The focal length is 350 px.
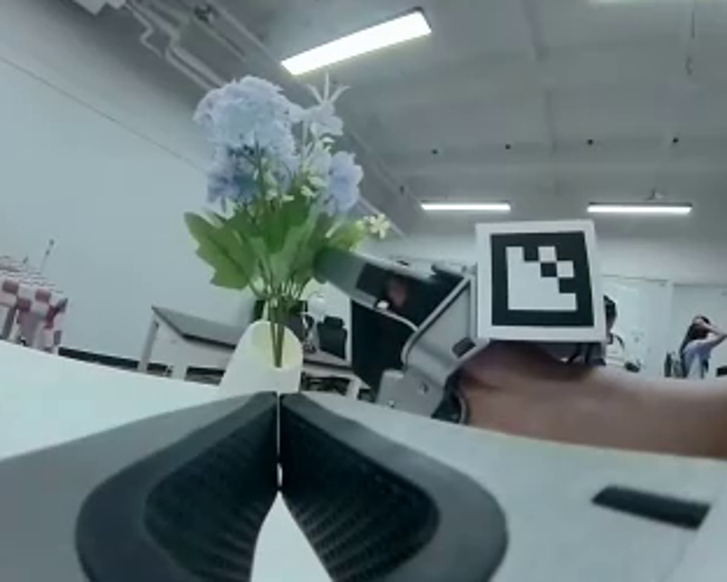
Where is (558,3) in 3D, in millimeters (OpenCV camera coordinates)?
(1635, -2083, 2095)

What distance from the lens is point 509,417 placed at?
7.36 inches

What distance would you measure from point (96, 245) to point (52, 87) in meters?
1.370

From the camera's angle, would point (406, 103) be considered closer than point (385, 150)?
Yes

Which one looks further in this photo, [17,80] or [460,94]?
[460,94]

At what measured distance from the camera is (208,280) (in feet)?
11.194

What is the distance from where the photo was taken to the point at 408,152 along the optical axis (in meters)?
4.888

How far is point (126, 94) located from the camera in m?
2.233

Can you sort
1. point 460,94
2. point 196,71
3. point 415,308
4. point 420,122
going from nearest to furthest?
point 415,308 → point 196,71 → point 460,94 → point 420,122

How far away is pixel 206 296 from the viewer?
343.8 centimetres

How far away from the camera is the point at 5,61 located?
4.383 feet

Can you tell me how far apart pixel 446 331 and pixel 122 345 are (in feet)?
11.252

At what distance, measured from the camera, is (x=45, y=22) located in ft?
4.796

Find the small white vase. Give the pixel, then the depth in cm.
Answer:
[262,357], 27.6 cm

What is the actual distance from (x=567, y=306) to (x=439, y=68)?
372.9cm

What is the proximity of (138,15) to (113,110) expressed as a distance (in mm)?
842

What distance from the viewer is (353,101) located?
12.696 ft

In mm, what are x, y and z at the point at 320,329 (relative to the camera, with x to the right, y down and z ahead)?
(-554, 513, 4648)
